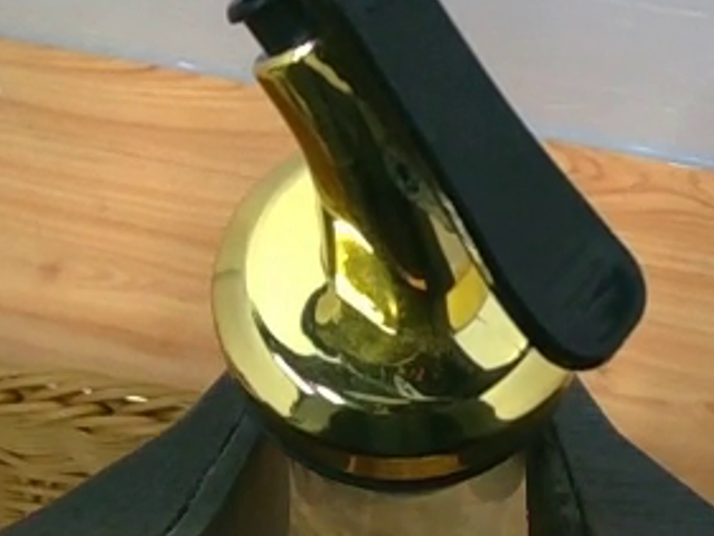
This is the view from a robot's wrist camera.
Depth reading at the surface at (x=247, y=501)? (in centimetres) 11.2 cm
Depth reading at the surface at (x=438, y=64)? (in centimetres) 8.4 cm
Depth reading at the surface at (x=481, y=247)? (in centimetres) 8.7 cm
